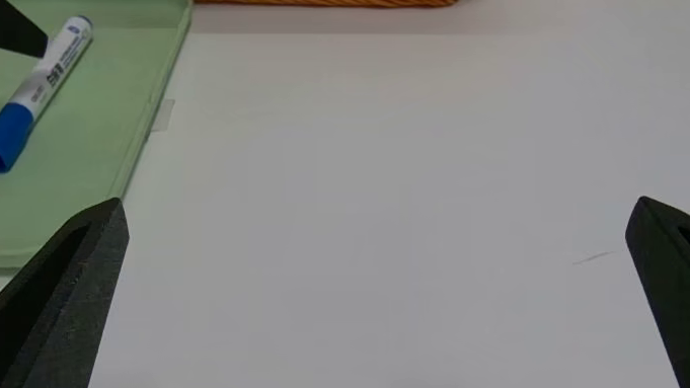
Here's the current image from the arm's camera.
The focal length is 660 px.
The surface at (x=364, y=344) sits twenty-three centimetres from the camera.
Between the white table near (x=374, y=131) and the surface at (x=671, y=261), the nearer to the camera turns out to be the surface at (x=671, y=261).
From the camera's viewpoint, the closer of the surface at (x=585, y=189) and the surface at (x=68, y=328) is the surface at (x=68, y=328).
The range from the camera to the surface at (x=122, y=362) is twenty-two centimetres.
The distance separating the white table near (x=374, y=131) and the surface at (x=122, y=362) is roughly eighteen centimetres.
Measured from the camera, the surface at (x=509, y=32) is forty-four centimetres away.
